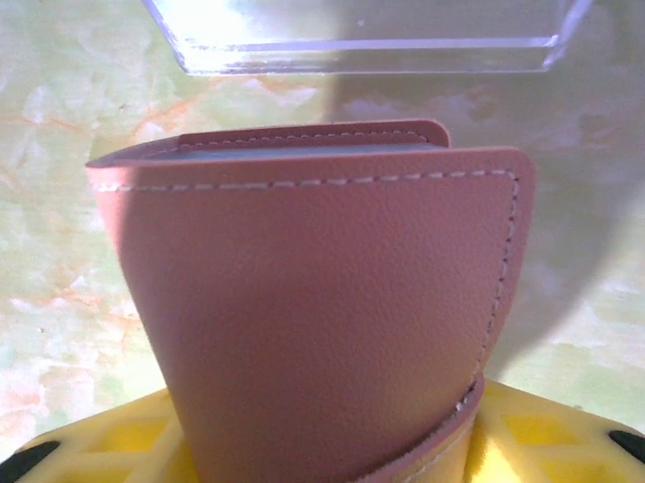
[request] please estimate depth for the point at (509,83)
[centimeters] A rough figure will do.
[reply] 11 centimeters
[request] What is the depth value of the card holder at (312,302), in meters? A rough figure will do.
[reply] 0.05 meters
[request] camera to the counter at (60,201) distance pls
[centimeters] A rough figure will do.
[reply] 13 centimeters
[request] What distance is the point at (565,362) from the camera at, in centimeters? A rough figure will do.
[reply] 11 centimeters
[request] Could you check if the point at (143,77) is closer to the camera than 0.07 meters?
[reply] no
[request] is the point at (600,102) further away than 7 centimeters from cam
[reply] yes
